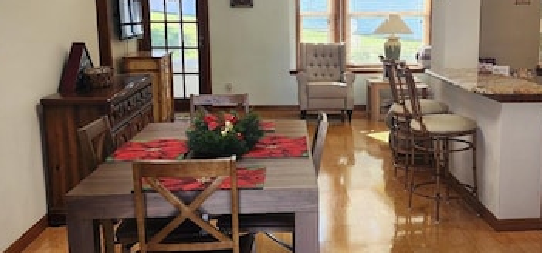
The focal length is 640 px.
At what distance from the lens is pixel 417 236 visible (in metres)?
3.82

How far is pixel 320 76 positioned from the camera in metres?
8.08

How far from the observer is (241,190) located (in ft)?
7.40

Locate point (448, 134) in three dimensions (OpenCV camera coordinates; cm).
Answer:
(115, 5, 408)

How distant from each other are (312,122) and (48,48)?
3920 millimetres

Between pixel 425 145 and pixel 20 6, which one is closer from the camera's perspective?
pixel 20 6

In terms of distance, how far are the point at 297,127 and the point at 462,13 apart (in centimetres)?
218

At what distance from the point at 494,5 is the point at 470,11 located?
572 mm

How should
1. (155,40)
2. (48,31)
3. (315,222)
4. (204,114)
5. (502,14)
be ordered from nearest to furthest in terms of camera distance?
(315,222), (204,114), (48,31), (502,14), (155,40)

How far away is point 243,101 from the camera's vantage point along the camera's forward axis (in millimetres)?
3658

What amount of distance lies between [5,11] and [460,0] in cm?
317

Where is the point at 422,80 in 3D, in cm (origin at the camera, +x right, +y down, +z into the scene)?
(184, -55, 769)

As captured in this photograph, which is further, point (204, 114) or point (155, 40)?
point (155, 40)

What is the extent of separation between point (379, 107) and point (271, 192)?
227 inches

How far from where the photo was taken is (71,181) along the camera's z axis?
13.8 feet

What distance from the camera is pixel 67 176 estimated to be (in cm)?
420

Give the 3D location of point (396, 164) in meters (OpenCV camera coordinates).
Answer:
(1.05, 0.32, 5.34)

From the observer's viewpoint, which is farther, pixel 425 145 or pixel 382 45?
pixel 382 45

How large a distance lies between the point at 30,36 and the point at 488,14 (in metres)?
3.57

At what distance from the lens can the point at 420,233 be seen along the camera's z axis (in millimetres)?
3875

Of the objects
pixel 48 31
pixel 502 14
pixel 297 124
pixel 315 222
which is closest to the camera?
pixel 315 222

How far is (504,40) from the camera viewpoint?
212 inches

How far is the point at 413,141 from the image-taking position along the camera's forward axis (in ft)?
14.4
